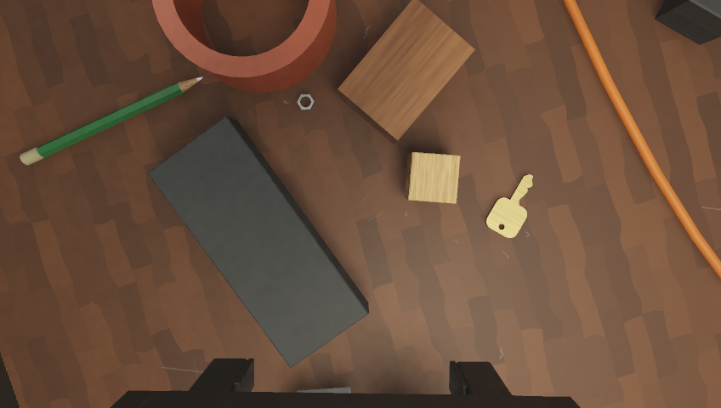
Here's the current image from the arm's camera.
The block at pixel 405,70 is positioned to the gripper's right.
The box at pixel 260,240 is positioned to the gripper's left.
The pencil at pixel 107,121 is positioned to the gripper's left.
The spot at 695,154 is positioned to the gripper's right.
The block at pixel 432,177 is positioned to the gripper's right.
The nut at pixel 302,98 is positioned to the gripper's left.
